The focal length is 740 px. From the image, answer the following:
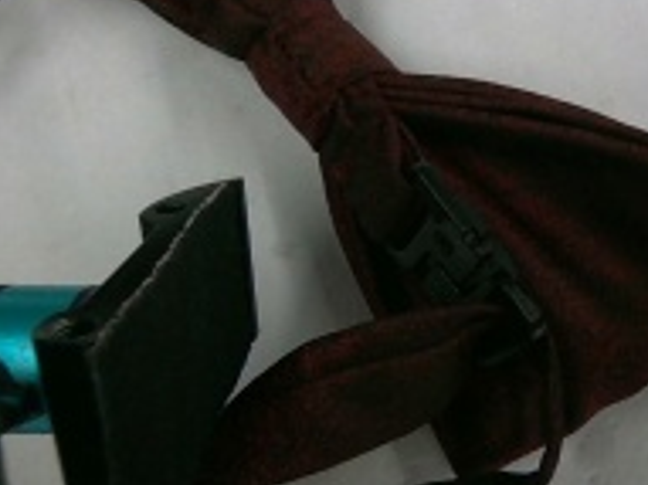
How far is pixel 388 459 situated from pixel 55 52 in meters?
0.08

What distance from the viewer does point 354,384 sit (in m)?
0.09

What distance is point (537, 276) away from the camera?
86 mm

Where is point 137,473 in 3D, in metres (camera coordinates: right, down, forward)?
(-0.016, 0.020, 0.068)

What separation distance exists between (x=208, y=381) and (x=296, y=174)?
4.2 cm

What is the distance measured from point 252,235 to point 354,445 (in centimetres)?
3.8

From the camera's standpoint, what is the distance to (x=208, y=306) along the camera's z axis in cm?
8.4

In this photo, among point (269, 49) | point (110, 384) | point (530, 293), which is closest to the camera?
point (110, 384)

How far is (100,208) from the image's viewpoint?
12.2cm

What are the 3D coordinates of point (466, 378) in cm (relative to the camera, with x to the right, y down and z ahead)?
(1.8, 1.6, 8.9)

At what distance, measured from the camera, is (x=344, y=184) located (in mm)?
105

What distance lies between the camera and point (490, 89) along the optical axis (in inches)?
3.48

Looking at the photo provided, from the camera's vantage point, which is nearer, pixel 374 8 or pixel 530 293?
pixel 530 293

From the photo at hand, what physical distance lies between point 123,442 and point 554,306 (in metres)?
0.05

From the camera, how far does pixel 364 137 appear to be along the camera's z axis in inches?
3.86

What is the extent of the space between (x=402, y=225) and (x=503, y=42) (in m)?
0.04

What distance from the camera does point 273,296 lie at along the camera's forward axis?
0.12 metres

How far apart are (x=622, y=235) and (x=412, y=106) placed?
0.104ft

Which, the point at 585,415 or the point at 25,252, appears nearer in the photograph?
the point at 585,415

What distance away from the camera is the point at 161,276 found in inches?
2.89

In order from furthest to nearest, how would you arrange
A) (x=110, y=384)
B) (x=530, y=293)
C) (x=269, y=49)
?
(x=269, y=49) > (x=530, y=293) > (x=110, y=384)

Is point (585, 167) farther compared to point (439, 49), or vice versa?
point (439, 49)

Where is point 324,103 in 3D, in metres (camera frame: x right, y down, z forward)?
(0.000, -0.020, 0.106)
